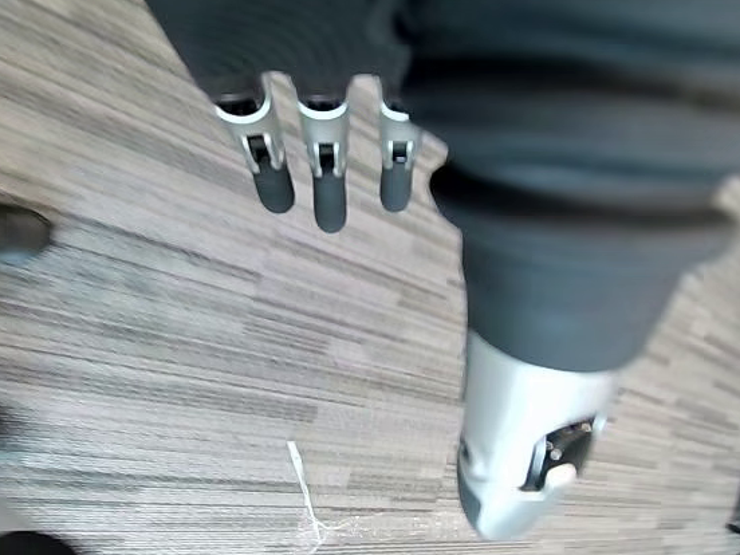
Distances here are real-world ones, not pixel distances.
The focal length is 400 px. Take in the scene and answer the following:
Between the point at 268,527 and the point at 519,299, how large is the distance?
69.3cm

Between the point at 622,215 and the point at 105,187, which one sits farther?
the point at 105,187

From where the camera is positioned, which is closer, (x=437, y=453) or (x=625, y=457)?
(x=437, y=453)

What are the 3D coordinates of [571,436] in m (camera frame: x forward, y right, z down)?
(0.076, 0.038, 0.030)

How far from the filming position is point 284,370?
23.92 inches

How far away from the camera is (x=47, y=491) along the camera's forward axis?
46.7 cm

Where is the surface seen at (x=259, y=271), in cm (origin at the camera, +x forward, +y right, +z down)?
(57.8, -15.7, -0.9)

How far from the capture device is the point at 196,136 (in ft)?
1.72

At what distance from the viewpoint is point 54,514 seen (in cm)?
47.0

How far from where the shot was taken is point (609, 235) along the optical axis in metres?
0.06

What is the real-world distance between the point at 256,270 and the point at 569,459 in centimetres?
53.6

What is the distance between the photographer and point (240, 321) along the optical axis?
0.57 metres

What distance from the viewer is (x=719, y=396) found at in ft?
5.15

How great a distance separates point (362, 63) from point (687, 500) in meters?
2.06

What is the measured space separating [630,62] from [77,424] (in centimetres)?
61.2

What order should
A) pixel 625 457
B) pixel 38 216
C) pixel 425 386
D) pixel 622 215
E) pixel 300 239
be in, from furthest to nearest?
pixel 625 457 → pixel 425 386 → pixel 300 239 → pixel 38 216 → pixel 622 215

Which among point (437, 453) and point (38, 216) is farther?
point (437, 453)

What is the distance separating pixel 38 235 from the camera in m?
0.45

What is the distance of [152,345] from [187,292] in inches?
3.07

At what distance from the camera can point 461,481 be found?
0.10m

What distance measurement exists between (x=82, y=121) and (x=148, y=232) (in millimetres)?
136

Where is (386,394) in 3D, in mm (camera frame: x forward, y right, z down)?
(706, 29, 206)

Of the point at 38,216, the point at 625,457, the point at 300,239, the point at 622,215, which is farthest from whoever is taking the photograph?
the point at 625,457
